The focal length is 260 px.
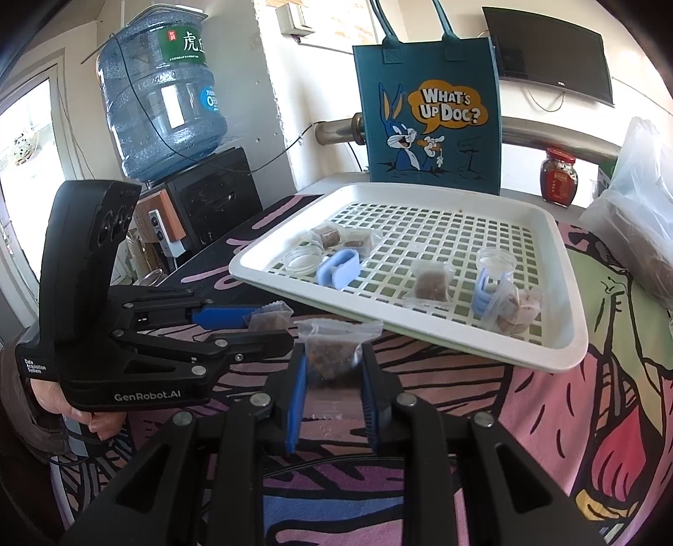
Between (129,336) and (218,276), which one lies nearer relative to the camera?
(129,336)

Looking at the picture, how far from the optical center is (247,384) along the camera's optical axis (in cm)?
17.4

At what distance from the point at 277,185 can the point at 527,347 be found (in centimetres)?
58.8

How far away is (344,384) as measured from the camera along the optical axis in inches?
4.49

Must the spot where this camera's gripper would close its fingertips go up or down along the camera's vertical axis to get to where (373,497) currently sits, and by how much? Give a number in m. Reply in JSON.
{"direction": "down", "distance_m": 0.076}

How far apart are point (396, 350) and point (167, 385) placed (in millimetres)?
147

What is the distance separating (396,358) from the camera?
0.171 m

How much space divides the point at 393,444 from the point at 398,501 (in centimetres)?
7.3

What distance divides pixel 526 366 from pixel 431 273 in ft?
0.343

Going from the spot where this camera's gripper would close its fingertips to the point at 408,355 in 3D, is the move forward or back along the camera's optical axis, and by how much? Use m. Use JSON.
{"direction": "forward", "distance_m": 0.042}

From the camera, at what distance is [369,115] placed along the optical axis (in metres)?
0.402

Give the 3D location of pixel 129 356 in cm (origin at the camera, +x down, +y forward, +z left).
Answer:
(3.5, 9.0, 9.6)

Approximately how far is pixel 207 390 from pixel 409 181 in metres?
0.466

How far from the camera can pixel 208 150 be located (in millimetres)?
449

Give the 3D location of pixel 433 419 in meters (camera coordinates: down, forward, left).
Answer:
(0.041, 0.067, -0.030)

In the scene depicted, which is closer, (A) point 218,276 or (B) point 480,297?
(B) point 480,297

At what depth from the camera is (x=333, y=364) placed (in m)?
0.115

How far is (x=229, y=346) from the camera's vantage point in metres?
0.130

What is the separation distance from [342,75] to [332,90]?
0.314 feet

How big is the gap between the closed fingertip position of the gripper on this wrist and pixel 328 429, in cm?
5.3

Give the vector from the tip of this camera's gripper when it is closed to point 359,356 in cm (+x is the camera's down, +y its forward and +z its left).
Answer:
(-0.3, -1.3, -1.1)

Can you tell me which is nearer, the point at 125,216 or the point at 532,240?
the point at 125,216

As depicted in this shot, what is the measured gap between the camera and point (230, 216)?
1.674ft

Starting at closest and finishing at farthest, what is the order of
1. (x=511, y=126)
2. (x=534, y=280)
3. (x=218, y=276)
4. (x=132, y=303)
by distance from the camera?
1. (x=132, y=303)
2. (x=534, y=280)
3. (x=218, y=276)
4. (x=511, y=126)

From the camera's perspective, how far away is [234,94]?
45.9 centimetres

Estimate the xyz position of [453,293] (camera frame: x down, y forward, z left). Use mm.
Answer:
(8, 194, -98)

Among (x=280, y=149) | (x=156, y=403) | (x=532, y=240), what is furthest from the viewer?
(x=280, y=149)
